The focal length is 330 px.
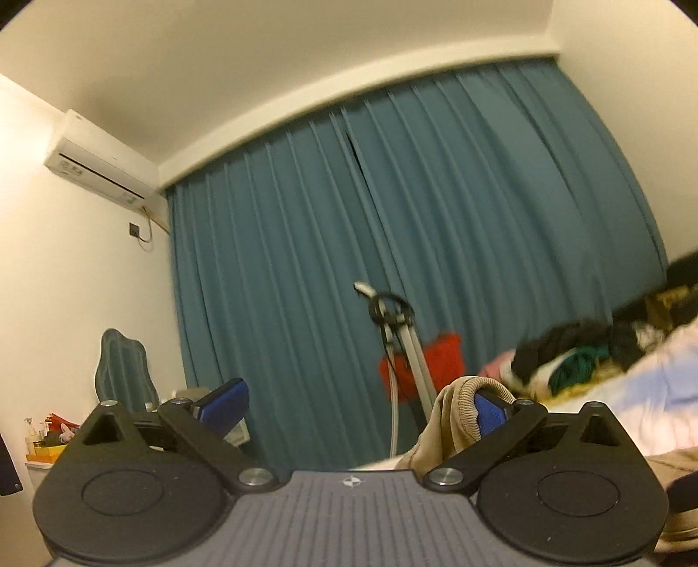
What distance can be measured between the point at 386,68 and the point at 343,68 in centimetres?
29.2

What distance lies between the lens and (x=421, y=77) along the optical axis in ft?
5.41

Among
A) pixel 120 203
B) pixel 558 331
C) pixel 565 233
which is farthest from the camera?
pixel 120 203

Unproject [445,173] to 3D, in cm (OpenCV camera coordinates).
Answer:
(47.0, -63.3, 152.9)

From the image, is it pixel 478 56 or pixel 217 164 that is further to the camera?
pixel 217 164

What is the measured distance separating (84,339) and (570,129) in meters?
2.82

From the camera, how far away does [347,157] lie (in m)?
1.72

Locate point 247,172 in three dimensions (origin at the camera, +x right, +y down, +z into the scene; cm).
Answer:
(-70.2, -81.7, 192.6)

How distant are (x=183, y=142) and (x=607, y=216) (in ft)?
9.01

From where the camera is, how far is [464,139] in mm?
1512

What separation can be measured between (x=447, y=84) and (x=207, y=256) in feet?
6.08

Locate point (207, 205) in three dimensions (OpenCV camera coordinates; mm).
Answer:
(-997, -623, 1979)

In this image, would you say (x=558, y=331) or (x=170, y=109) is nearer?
(x=558, y=331)

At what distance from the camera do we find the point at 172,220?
2.05 m

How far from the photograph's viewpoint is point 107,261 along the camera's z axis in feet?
4.75

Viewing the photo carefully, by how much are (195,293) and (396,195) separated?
1374mm

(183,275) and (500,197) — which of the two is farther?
(183,275)

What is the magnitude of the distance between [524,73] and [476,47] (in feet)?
1.18

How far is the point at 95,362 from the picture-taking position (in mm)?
1168

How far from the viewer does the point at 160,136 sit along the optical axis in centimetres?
174.9

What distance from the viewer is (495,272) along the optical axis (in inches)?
55.52

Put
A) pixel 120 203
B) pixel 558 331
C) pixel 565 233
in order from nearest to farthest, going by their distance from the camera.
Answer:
pixel 558 331 → pixel 565 233 → pixel 120 203

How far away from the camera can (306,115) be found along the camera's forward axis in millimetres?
1853
